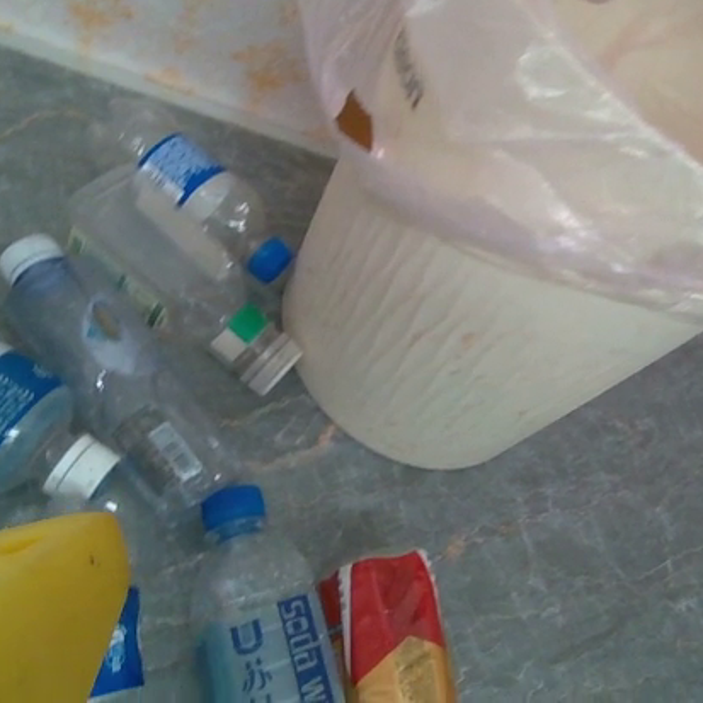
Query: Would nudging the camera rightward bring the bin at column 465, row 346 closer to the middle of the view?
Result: Yes.
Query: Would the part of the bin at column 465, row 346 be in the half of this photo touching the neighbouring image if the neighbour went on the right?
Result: Yes.
